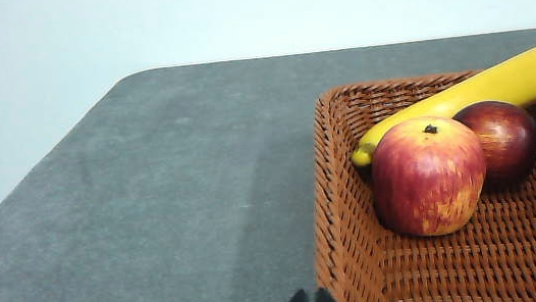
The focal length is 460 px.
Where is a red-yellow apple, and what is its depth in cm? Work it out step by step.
Location: (428, 159)
Edges: (429, 116), (429, 235)
Apparent size = 235 − 116 = 119 px
Actual size ≈ 7.4 cm
Depth = focal length × actual size ÷ apparent size = 460 × 7.4 ÷ 119 = 28.6 cm
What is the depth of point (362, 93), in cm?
39.1
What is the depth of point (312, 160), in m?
0.42
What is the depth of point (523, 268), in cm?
27.2
